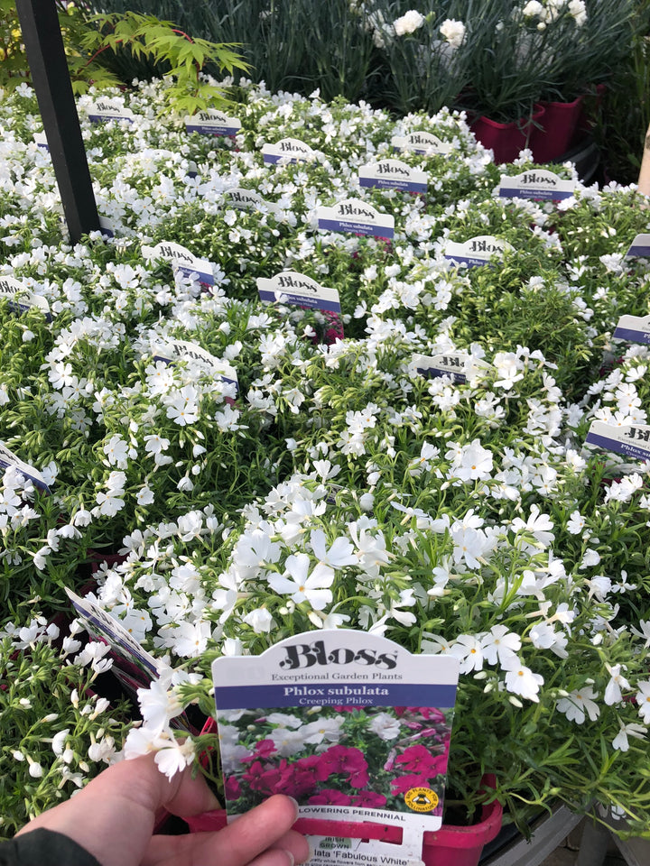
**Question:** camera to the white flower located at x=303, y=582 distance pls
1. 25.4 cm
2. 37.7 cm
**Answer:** 2. 37.7 cm

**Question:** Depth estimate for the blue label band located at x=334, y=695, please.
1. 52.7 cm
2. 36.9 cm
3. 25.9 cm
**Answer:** 2. 36.9 cm

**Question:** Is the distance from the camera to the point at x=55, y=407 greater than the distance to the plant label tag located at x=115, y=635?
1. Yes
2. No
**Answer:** 1. Yes

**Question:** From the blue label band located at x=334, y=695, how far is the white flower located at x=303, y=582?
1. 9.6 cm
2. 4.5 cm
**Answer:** 2. 4.5 cm

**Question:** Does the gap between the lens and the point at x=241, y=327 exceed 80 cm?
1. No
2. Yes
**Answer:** 1. No

